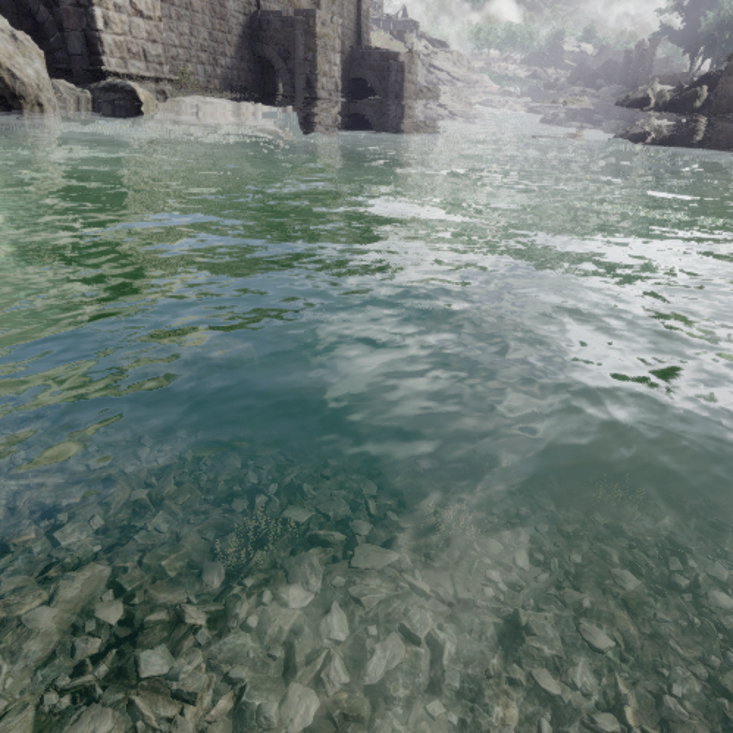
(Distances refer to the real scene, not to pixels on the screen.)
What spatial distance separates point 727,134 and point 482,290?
2485 centimetres

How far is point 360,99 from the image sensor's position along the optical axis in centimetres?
2757

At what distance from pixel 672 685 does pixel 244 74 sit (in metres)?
24.2

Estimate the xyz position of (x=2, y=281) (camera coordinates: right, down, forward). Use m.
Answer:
(-3.55, -0.84, 4.86)

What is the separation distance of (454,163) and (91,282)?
47.0 feet

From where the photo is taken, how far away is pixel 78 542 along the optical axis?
8.19 feet

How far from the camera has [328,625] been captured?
2.16 meters

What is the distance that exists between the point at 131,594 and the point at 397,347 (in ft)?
10.0

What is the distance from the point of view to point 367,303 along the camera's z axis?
18.3ft

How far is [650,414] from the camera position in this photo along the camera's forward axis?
389cm

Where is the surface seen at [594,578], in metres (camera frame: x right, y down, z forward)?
(1.23, 1.13, 2.45)

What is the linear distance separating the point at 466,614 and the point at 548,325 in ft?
13.3

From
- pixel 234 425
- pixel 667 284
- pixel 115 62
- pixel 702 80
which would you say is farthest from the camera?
pixel 702 80

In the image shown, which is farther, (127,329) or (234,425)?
(127,329)

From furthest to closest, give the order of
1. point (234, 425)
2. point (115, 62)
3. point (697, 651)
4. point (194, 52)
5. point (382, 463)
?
point (194, 52), point (115, 62), point (234, 425), point (382, 463), point (697, 651)

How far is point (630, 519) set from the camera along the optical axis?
2.82 m

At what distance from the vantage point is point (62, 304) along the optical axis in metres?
4.63

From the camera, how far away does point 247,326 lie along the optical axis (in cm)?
466

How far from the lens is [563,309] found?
602 centimetres

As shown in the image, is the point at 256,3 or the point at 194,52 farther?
the point at 256,3

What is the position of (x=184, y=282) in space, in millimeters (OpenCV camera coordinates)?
(-2021, -946, 5421)

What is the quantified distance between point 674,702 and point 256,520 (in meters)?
2.14

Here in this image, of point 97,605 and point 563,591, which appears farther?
point 563,591
